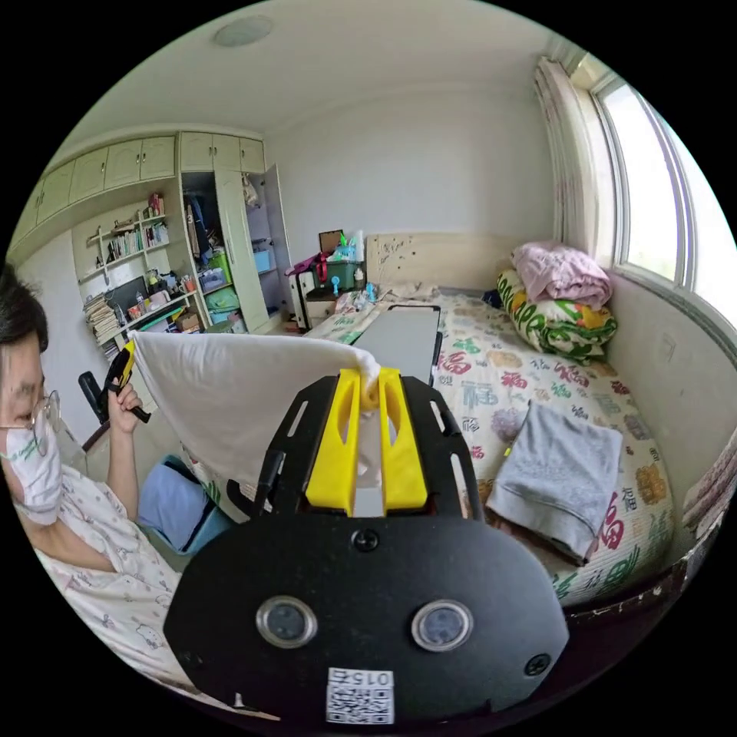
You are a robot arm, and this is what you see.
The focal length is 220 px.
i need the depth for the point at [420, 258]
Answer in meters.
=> 2.6 meters
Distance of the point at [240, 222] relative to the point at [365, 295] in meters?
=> 2.4 meters
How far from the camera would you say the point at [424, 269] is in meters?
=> 2.7 meters
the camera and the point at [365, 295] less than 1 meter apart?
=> no
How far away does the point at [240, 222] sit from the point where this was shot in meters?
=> 2.5 meters
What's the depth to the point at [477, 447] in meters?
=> 0.7 meters
